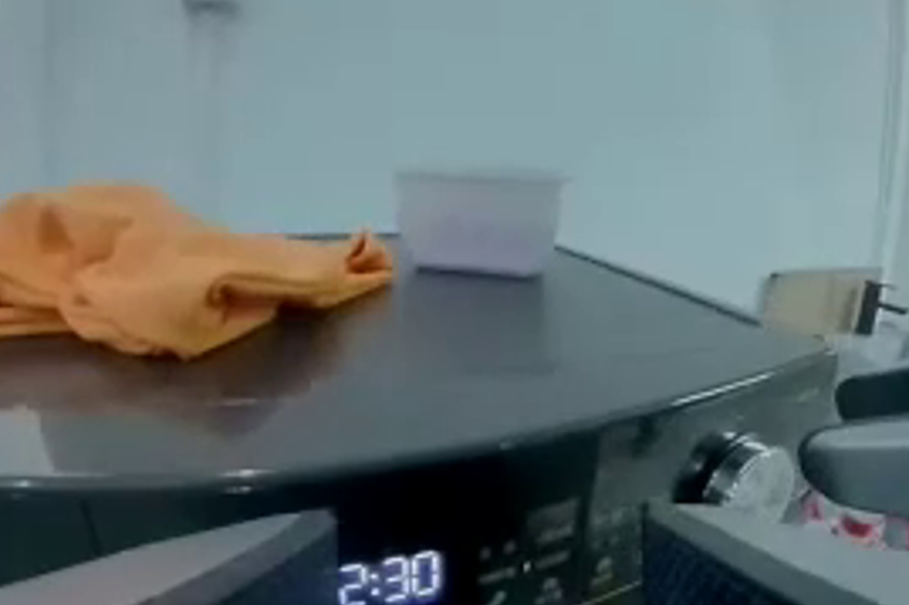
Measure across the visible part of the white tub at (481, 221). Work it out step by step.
Actual size: about 14.0 cm
Edges: (397, 224), (555, 224)
Size in pixels = 555 - 397 = 158 px
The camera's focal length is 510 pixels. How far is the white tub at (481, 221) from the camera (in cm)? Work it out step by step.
Distance from the camera = focal length * actual size / size in pixels = 510 * 14.0 / 158 = 45.2 cm
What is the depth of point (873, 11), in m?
1.30
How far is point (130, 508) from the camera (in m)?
0.13
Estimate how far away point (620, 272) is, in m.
0.49
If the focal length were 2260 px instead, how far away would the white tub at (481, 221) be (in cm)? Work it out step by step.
Distance from the camera = focal length * actual size / size in pixels = 2260 * 14.0 / 158 = 200.3 cm
